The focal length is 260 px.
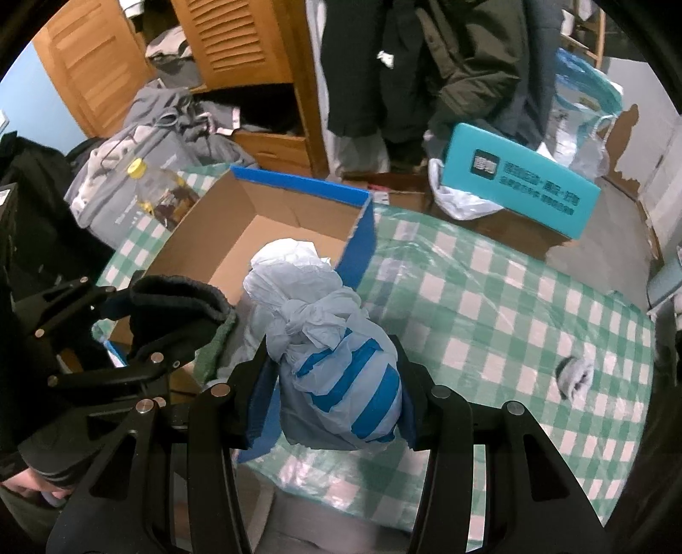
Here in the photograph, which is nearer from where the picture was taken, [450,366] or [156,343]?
[156,343]

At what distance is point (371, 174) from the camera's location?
2.614 ft

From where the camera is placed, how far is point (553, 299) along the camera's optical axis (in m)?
0.283

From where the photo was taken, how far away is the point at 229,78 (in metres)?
0.619

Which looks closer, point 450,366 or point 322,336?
point 322,336

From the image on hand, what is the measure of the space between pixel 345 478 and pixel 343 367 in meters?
0.240

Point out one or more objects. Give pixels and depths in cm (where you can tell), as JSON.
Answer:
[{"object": "box", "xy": [273, 213], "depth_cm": 40.5}, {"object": "small grey rolled sock", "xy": [575, 375]}, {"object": "green checked tablecloth", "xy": [490, 307], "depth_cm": 30.6}]

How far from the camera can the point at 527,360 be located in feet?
0.877

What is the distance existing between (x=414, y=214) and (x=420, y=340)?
182 millimetres

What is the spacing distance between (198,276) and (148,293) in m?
0.252

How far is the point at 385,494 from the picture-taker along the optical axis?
0.696ft

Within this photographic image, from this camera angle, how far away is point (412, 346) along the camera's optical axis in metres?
0.295

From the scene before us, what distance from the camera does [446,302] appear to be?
12.41 inches

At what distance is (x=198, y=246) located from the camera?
0.346 m

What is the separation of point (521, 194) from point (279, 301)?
51.3 centimetres

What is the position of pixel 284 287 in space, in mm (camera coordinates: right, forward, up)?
(-18, 101, -5)

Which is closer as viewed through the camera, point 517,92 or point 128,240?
point 517,92

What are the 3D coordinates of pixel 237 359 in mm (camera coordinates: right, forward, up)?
(-99, 261, -90)
